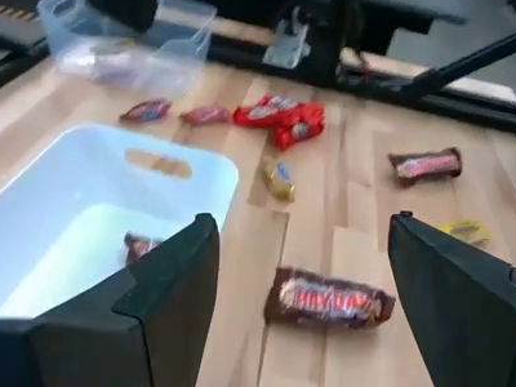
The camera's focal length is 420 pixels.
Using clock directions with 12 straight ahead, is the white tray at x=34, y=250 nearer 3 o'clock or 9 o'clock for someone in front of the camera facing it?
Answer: 3 o'clock
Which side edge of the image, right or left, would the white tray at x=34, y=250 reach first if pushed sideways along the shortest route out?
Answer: Left
